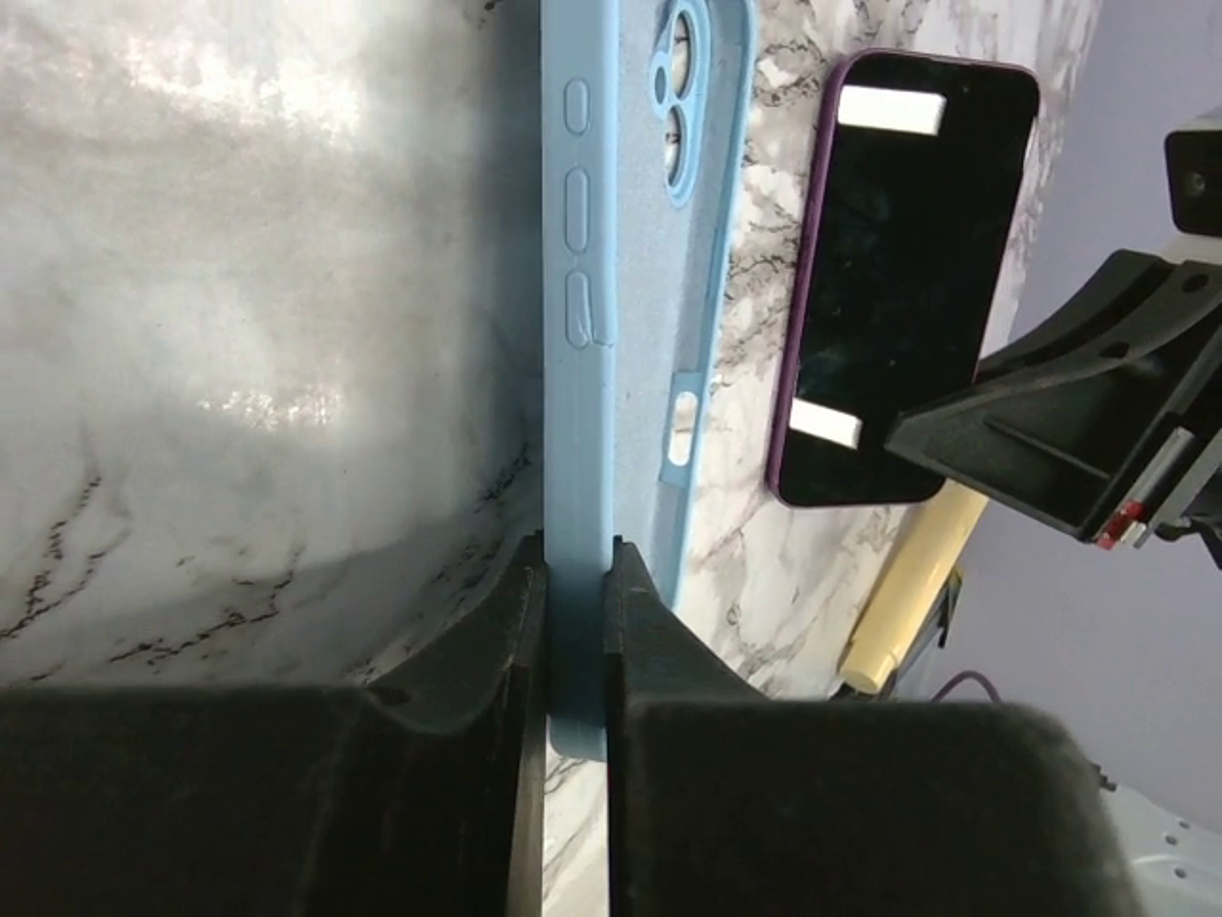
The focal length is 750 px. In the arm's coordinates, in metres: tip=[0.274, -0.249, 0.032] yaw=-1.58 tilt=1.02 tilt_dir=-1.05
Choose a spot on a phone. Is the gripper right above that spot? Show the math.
Phone: at (923, 134)
Going straight down, the gripper lands at: (516, 536)
Error right in the picture ≈ 0.156 m
Error up in the picture ≈ 0.077 m
Picture right, in the arm's axes = (cos(yaw), sin(yaw)) = (cos(-1.58), sin(-1.58)) = (-0.009, -1.000)
Picture up, in the arm's axes = (-sin(yaw), cos(yaw)) = (1.000, -0.009)
Move = error right × picture right + error up × picture up = 0.156 × (-0.009, -1.000) + 0.077 × (1.000, -0.009) = (0.076, -0.157) m
Goal = tip + move = (0.274, -0.249) + (0.076, -0.157) = (0.350, -0.406) m
Length of the move = √(0.076² + (-0.157)²) = 0.174 m
Lined up (within 0.02 m)? 0.174 ≥ 0.02, so no
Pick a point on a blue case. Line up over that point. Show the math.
Blue case: at (669, 342)
Going straight down, the gripper lands at: (516, 536)
Error right in the picture ≈ 0.046 m
Error up in the picture ≈ 0.033 m
Picture right, in the arm's axes = (cos(yaw), sin(yaw)) = (cos(-1.58), sin(-1.58)) = (-0.009, -1.000)
Picture up, in the arm's axes = (-sin(yaw), cos(yaw)) = (1.000, -0.009)
Move = error right × picture right + error up × picture up = 0.046 × (-0.009, -1.000) + 0.033 × (1.000, -0.009) = (0.033, -0.046) m
Goal = tip + move = (0.274, -0.249) + (0.033, -0.046) = (0.307, -0.295) m
Length of the move = √(0.033² + (-0.046)²) = 0.057 m
Already lined up (within 0.02 m)? 0.057 ≥ 0.02, so no
